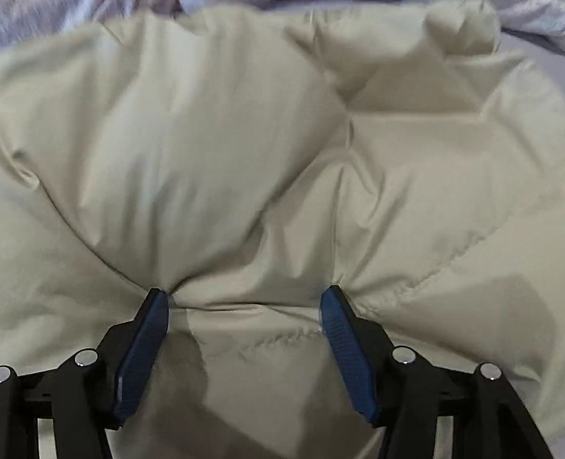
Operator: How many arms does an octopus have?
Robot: Eight
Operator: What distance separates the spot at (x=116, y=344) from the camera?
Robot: 7.5 centimeters
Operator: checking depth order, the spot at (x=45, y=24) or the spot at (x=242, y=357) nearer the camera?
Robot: the spot at (x=242, y=357)
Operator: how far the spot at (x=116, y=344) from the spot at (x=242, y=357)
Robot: 4.8 centimeters
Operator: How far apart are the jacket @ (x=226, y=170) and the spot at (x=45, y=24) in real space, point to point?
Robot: 27.2 centimeters
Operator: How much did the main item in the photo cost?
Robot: I can't tell its price from the photo.
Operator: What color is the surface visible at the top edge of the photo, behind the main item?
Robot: Pale greyish lilac
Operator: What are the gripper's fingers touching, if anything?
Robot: The fingers are touching a puffy, shiny beige fabric item that looks like a padded jacket.
